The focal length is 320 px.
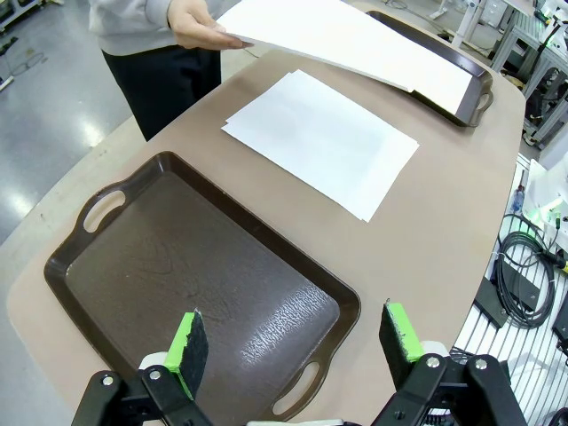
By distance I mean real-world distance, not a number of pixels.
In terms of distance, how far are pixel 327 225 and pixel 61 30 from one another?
356.4cm

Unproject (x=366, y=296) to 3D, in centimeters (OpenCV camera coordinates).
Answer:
(11.8, 11.3, 42.7)

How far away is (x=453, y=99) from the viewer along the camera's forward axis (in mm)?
621

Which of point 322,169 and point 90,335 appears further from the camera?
point 322,169

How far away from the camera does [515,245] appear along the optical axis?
627 mm

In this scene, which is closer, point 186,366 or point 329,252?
point 186,366

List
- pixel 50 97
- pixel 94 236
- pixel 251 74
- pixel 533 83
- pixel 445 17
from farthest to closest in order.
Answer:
pixel 445 17 → pixel 50 97 → pixel 533 83 → pixel 251 74 → pixel 94 236

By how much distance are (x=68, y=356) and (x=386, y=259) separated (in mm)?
493

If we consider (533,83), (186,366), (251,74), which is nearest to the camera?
(186,366)

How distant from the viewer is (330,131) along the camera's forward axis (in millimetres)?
555

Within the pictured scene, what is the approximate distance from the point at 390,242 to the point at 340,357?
186 mm

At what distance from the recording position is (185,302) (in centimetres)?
40.7

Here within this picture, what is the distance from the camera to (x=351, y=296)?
0.402 metres

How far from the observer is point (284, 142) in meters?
0.537

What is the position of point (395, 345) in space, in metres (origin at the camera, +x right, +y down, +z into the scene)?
(0.044, 0.050, 0.112)

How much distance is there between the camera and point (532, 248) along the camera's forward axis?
2.065 feet

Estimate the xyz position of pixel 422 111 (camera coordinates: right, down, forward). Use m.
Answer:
(0.291, -0.218, 0.601)

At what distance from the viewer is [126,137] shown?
1660 mm

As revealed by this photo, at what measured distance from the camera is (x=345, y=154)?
0.533 meters

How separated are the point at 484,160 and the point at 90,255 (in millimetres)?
737

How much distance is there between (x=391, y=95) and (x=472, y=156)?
0.211 metres

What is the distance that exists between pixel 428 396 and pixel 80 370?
46.3 centimetres

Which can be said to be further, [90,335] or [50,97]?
[50,97]
